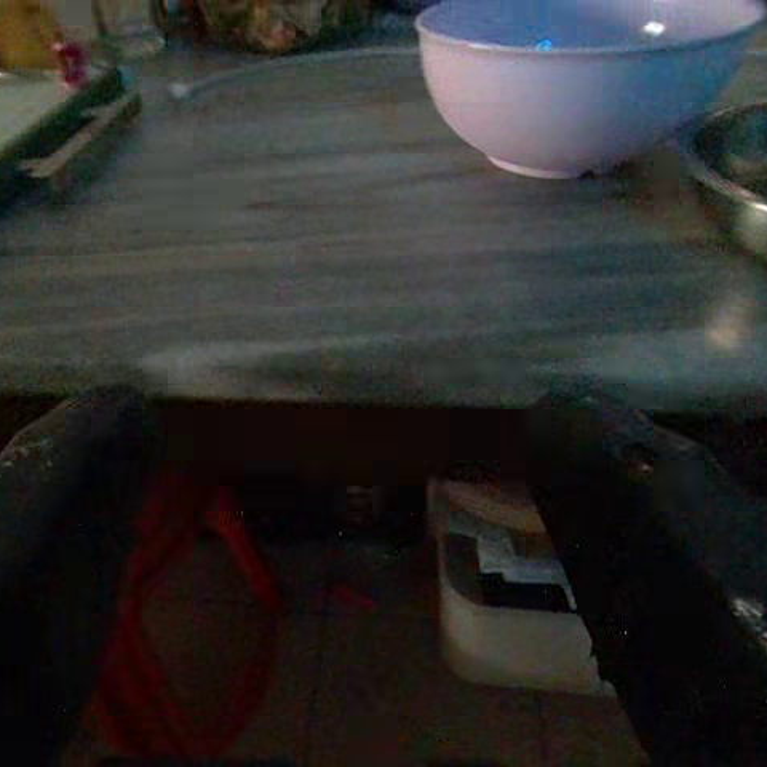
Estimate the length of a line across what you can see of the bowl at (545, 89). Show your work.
Actual span ~ 10.7 cm
Edges: (429, 89), (721, 89)
Span in pixels = 721 - 429 = 292 px
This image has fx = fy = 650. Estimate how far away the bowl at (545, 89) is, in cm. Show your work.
Depth = focal length * actual span / span in pixels = 650 * 10.7 / 292 = 23.8 cm
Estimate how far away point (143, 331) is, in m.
0.212
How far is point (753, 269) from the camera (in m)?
0.205
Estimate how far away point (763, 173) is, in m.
0.239
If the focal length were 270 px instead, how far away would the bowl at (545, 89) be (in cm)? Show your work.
Depth = focal length * actual span / span in pixels = 270 * 10.7 / 292 = 9.9 cm
